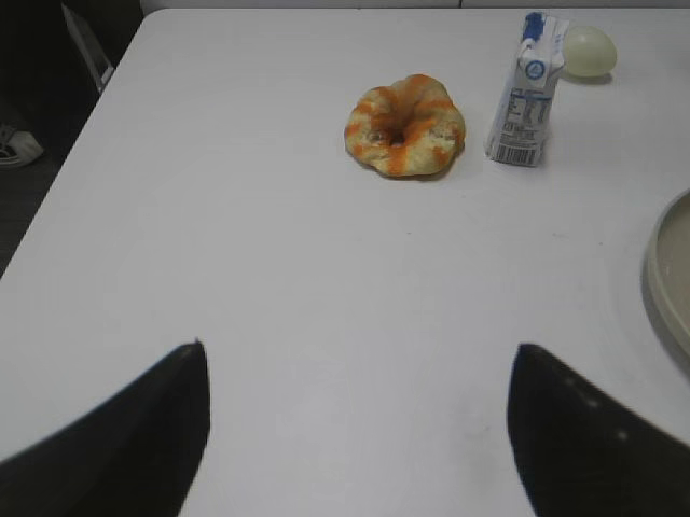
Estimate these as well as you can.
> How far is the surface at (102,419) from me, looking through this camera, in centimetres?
The surface at (102,419) sits about 8.6 centimetres away.
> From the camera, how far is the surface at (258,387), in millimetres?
I'd estimate 334 millimetres.
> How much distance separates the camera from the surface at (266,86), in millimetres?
That's 530 millimetres.
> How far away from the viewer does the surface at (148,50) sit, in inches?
Roughly 22.2 inches from the viewpoint.
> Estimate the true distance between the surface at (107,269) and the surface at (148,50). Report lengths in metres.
I'd say 0.288 metres.
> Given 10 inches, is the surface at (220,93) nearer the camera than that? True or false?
false
